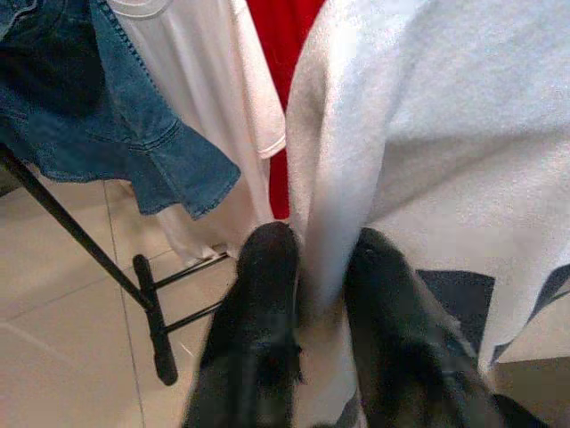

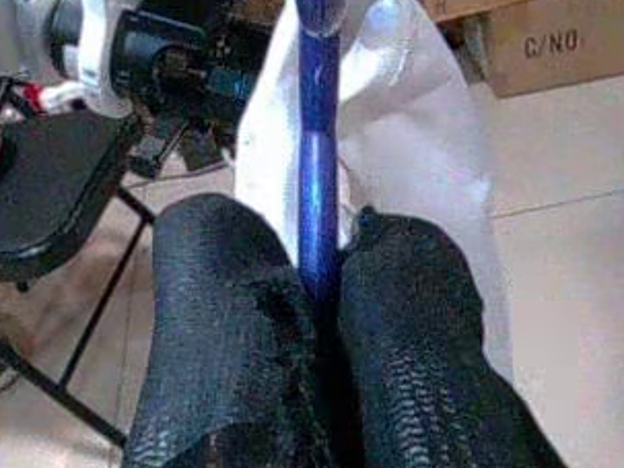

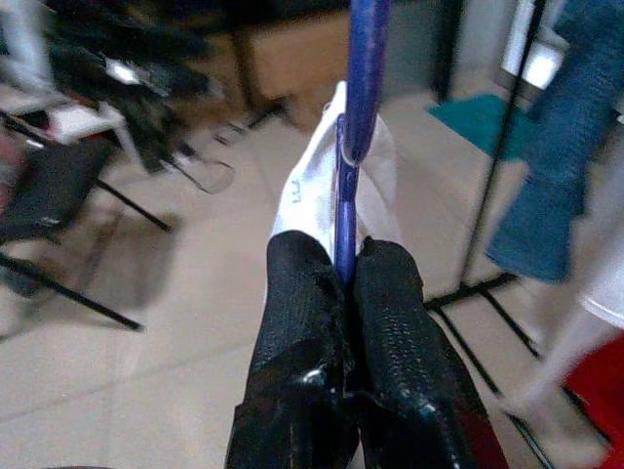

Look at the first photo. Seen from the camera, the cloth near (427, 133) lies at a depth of 79 millimeters.
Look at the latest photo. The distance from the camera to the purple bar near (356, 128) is 74 millimeters.
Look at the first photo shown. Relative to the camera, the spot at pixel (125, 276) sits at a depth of 857 millimeters.
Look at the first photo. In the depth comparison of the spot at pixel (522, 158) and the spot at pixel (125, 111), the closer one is the spot at pixel (522, 158).
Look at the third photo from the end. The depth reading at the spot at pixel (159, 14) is 454 millimeters.
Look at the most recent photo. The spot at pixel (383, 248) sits 87 millimeters from the camera.
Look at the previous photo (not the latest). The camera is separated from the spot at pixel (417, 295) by 80 millimeters.
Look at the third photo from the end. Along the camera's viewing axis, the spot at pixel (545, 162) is 90 millimeters out.
